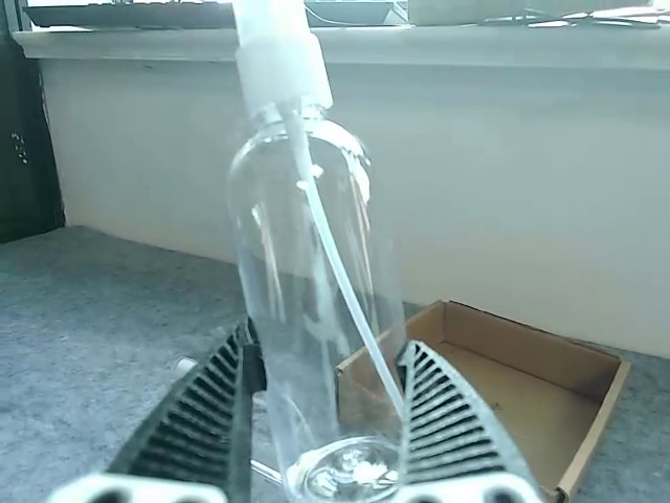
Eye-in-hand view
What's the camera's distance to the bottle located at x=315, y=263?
The range from the camera to the bottle located at x=315, y=263 is 5.3 inches.
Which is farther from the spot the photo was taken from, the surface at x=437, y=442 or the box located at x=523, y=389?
Between the surface at x=437, y=442 and the box located at x=523, y=389, the greater distance from the camera belongs to the box located at x=523, y=389.
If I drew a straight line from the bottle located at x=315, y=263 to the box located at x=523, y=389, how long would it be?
From the bottle located at x=315, y=263 to the box located at x=523, y=389 it is 12.1 inches.
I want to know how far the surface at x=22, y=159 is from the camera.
Along the camera's viewing axis, the surface at x=22, y=159 is 26.6 inches out.
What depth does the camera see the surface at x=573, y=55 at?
The distance between the lens and the surface at x=573, y=55 is 14.0 inches.
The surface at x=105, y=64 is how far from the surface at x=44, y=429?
Measured in 3D, the distance from the surface at x=44, y=429 to the surface at x=105, y=64 is 18.6 inches.
